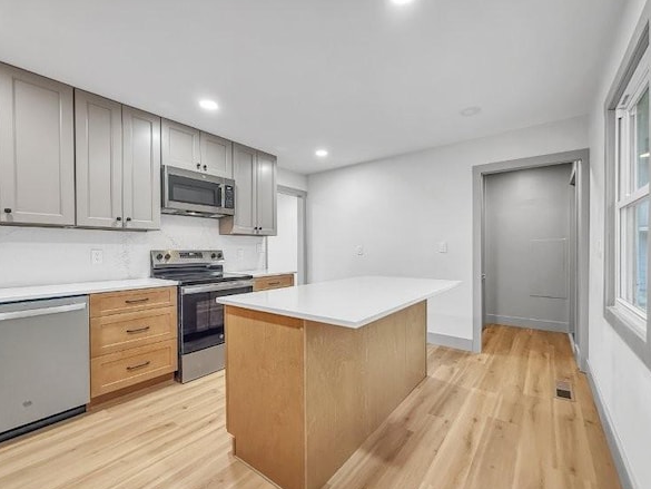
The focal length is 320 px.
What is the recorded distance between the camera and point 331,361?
157cm

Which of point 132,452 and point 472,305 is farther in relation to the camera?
point 472,305

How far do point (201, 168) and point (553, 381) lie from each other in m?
3.80

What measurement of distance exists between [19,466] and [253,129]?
2979mm

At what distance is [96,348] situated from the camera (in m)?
2.31

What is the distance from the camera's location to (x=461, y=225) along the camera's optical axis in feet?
11.7

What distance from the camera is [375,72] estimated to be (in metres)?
2.25

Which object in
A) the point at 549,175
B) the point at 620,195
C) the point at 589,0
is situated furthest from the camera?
the point at 549,175

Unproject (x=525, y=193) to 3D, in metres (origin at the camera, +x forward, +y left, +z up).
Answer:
(4.40, -2.81, 0.71)

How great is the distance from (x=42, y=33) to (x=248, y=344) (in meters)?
2.11

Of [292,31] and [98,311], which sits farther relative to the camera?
[98,311]

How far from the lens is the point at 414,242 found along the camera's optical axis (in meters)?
3.95

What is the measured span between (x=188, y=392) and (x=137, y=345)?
55cm

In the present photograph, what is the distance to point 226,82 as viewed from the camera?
2.41 metres

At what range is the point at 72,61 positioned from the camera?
84.5 inches

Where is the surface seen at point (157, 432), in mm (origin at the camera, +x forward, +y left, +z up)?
(2014, 1061, -1193)

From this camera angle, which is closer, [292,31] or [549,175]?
[292,31]

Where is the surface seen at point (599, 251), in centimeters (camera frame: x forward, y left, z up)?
(229, -202, -5)

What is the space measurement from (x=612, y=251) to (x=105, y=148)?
372 centimetres

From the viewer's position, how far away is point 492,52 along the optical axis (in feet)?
6.58

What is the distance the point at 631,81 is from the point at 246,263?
12.5 feet

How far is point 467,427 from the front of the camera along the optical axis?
200cm

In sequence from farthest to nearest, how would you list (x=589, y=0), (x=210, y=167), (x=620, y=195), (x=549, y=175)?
(x=549, y=175) > (x=210, y=167) > (x=620, y=195) > (x=589, y=0)
